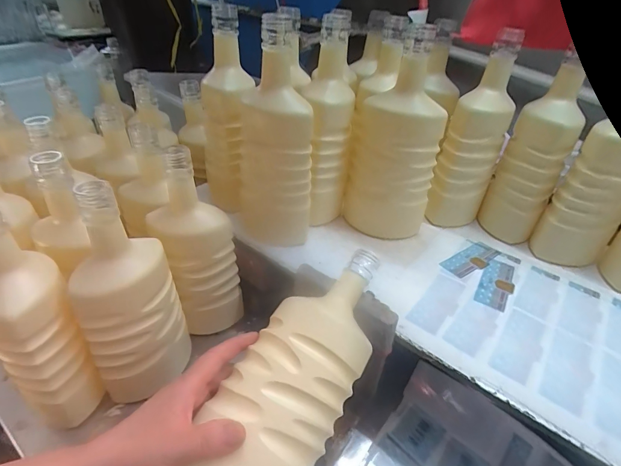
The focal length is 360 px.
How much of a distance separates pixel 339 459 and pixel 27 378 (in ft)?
1.02

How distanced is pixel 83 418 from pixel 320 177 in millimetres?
374

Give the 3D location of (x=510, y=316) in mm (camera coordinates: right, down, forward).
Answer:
(216, 90, 390)

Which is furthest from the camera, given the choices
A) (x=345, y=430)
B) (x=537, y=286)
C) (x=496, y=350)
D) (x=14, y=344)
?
(x=537, y=286)

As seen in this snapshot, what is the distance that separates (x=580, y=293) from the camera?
1.407 feet

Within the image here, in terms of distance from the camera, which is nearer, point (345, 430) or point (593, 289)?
point (345, 430)

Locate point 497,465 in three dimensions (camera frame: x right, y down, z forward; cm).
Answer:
(19.5, 24.1, 37.5)

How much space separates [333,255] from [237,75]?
248 millimetres

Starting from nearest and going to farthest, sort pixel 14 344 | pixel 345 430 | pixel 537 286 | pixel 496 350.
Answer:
1. pixel 14 344
2. pixel 496 350
3. pixel 345 430
4. pixel 537 286

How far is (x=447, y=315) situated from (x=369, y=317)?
102 millimetres

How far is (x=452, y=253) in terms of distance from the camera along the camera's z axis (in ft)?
1.57

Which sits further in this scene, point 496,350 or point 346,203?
point 346,203

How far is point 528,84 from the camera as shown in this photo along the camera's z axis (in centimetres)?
45.2

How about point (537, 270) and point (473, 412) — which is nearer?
point (473, 412)

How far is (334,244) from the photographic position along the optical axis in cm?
47.1

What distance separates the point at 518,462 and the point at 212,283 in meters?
0.38

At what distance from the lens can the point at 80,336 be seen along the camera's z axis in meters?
0.36

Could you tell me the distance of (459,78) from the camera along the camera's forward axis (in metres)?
0.54

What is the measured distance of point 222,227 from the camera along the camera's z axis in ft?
1.38

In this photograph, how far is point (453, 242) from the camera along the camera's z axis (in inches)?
19.65

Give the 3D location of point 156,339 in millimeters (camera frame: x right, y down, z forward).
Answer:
(-163, 113, 382)

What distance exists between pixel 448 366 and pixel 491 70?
35.5 cm

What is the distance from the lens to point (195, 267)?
42.4 centimetres
